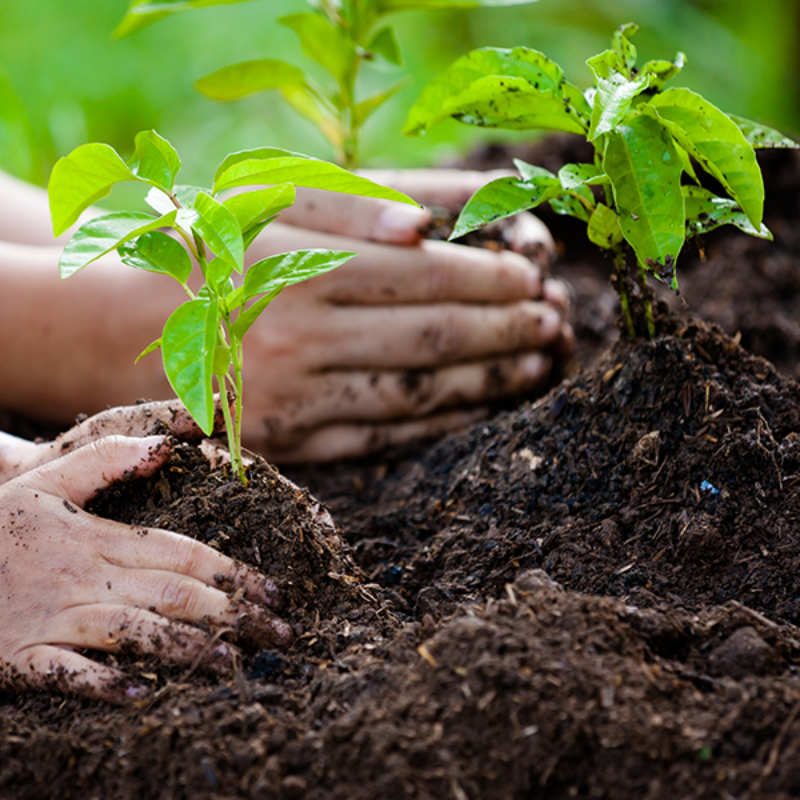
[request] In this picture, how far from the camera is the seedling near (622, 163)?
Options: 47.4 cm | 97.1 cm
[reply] 47.4 cm
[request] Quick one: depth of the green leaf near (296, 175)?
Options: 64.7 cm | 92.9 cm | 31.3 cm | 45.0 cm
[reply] 45.0 cm
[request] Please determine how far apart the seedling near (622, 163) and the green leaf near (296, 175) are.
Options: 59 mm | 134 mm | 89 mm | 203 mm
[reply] 134 mm
